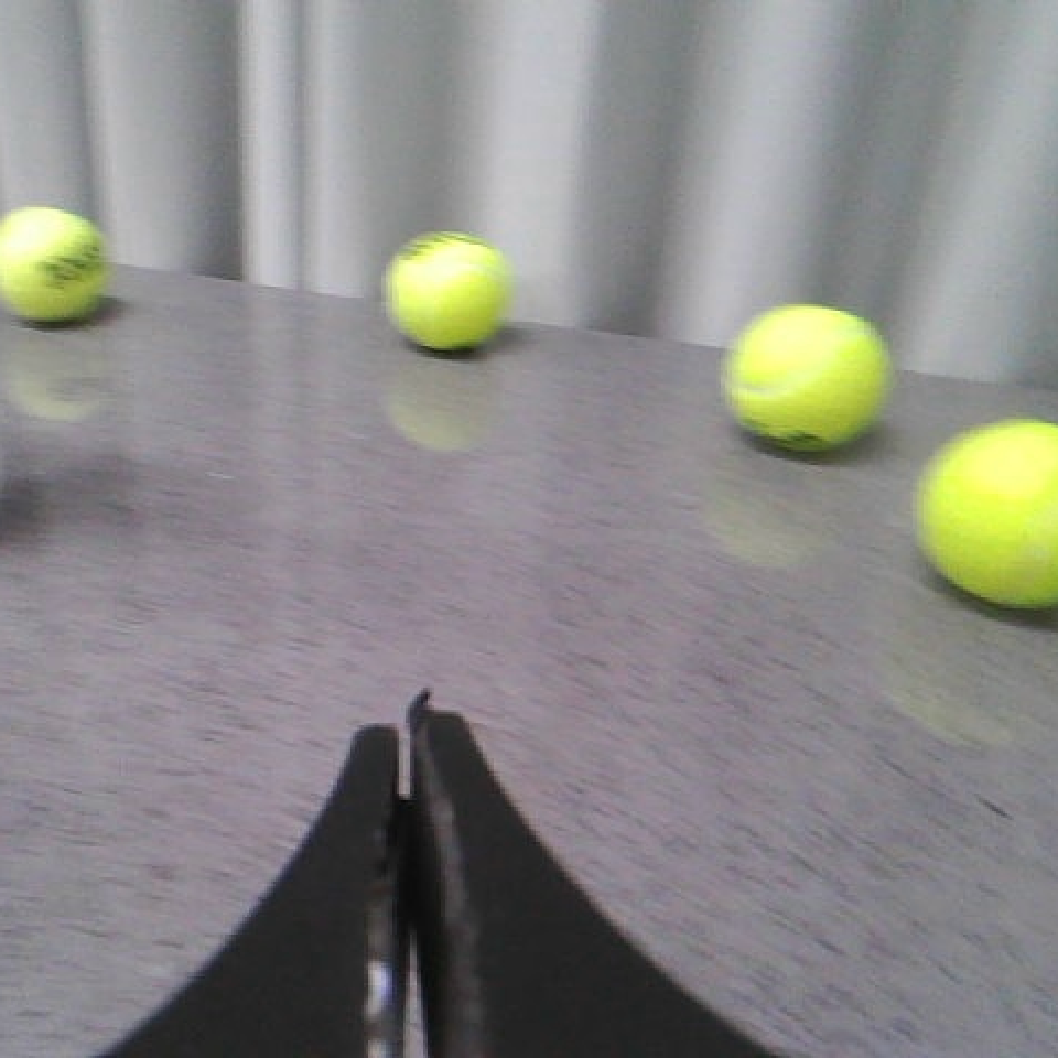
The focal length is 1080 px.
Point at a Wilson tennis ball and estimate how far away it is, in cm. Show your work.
Pixel: (1012, 490)
Edges: (1010, 419), (1010, 605)
Size in pixels = 605 − 419 = 186 px
True size ≈ 6.6 cm
Depth = focal length × true size ÷ size in pixels = 1080 × 6.6 ÷ 186 = 38.3 cm
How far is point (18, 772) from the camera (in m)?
0.317
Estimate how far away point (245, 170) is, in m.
0.729
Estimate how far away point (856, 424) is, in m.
0.500
